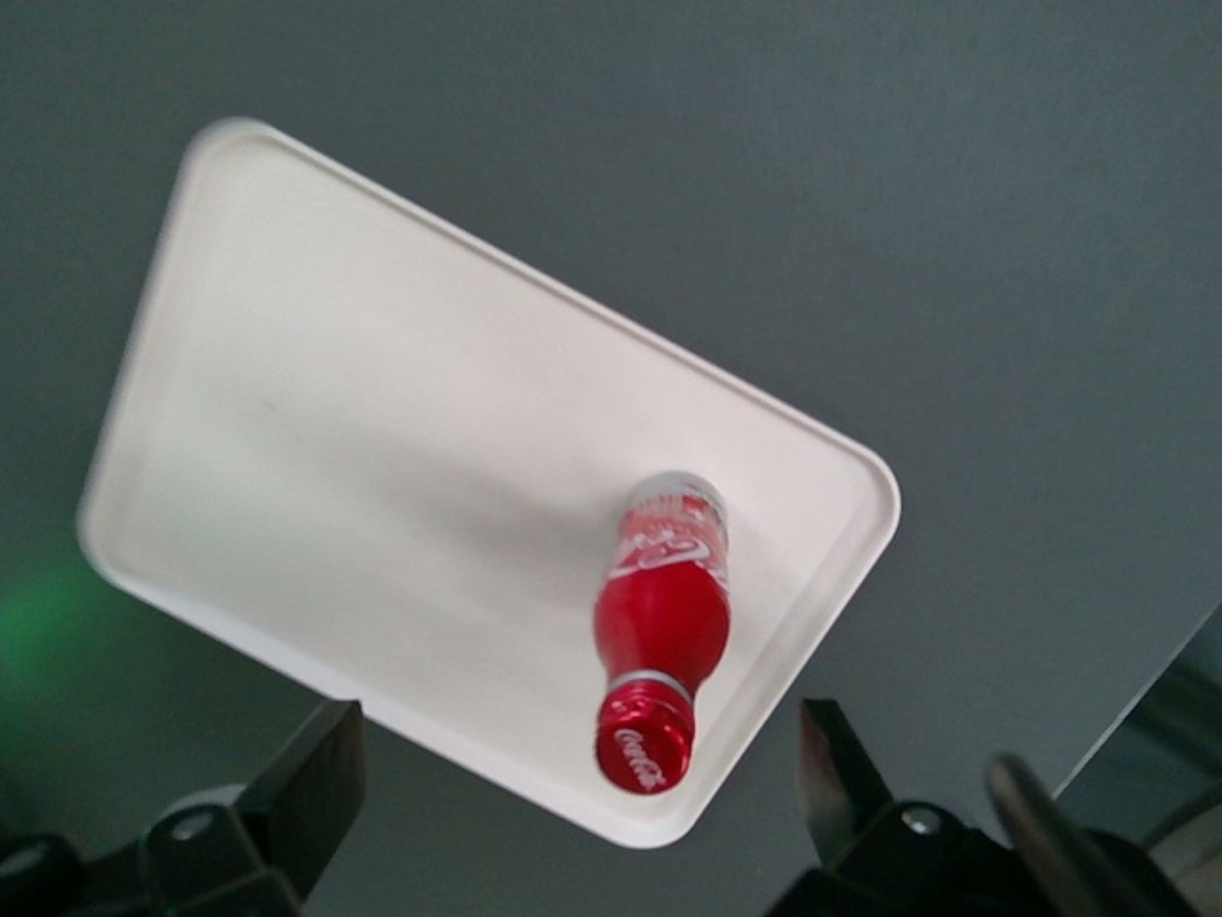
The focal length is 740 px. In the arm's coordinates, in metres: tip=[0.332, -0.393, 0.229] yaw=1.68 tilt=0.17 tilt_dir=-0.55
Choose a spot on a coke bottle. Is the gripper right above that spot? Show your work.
Coke bottle: pixel (663, 602)
Going straight down, the gripper lands at: (645, 454)
Offset right in the picture ≈ 0.014 m
Offset up in the picture ≈ -0.016 m
Picture right, in the arm's axes = (cos(yaw), sin(yaw)) = (cos(1.68), sin(1.68)) = (-0.109, 0.994)
Picture up, in the arm's axes = (-sin(yaw), cos(yaw)) = (-0.994, -0.109)
Move = offset right * picture right + offset up * picture up = 0.014 * (-0.109, 0.994) + (-0.016) * (-0.994, -0.109) = (0.014, 0.016) m
New position = tip + move = (0.332, -0.393) + (0.014, 0.016) = (0.346, -0.377) m
Distance to move = sqrt(0.014^2 + 0.016^2) = 0.021 m
Lined up (within 0.02 m)? 0.021 >= 0.02, so no
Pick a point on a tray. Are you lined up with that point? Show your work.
Tray: pixel (379, 438)
Going straight down, the gripper lands at: (645, 454)
Offset right in the picture ≈ -0.135 m
Offset up in the picture ≈ 0.010 m
Picture right, in the arm's axes = (cos(yaw), sin(yaw)) = (cos(1.68), sin(1.68)) = (-0.109, 0.994)
Picture up, in the arm's axes = (-sin(yaw), cos(yaw)) = (-0.994, -0.109)
Move = offset right * picture right + offset up * picture up = -0.135 * (-0.109, 0.994) + 0.010 * (-0.994, -0.109) = (0.005, -0.135) m
New position = tip + move = (0.332, -0.393) + (0.005, -0.135) = (0.337, -0.528) m
Distance to move = sqrt(0.005^2 + (-0.135)^2) = 0.135 m
Lined up (within 0.02 m)? 0.135 >= 0.02, so no
